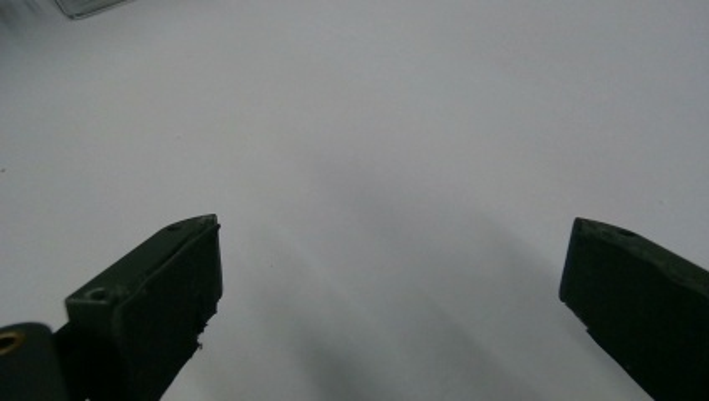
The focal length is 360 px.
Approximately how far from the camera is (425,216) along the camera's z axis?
0.503ft

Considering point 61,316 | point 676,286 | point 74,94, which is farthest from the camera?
point 74,94

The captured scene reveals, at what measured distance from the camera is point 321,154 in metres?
0.18

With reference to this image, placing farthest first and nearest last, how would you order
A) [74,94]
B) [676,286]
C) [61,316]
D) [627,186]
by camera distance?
[74,94] → [627,186] → [61,316] → [676,286]

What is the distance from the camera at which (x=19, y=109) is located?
204 mm

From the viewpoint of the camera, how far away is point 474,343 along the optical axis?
123 millimetres

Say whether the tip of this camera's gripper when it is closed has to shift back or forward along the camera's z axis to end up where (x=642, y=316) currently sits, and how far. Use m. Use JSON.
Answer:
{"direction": "back", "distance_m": 0.043}

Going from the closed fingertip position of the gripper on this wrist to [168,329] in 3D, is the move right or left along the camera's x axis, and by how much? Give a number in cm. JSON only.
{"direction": "left", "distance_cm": 4.3}

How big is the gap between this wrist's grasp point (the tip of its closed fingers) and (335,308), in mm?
41

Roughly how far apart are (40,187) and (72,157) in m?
0.02

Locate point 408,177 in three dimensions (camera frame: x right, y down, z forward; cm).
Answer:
(2.5, -1.0, 16.6)

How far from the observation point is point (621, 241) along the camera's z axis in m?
0.07

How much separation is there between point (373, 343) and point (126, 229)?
0.376 feet

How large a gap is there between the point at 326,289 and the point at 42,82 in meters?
0.22

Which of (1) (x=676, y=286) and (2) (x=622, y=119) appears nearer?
(1) (x=676, y=286)

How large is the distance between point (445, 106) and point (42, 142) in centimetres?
21.2

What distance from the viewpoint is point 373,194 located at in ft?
0.53

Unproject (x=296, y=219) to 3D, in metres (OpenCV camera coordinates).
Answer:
(-0.025, 0.008, 0.155)

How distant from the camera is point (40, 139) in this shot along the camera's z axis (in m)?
0.19

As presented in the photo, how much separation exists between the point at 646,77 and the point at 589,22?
6.1cm

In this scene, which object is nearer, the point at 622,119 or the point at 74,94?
the point at 622,119

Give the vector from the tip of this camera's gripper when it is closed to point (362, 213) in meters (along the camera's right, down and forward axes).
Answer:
(-0.006, -0.001, 0.043)

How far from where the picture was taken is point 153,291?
61mm

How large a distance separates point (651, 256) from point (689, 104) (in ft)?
0.58

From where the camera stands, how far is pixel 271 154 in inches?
7.00

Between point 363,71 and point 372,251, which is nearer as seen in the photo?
point 372,251

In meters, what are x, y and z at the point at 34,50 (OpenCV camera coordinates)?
(-0.212, -0.099, 0.239)
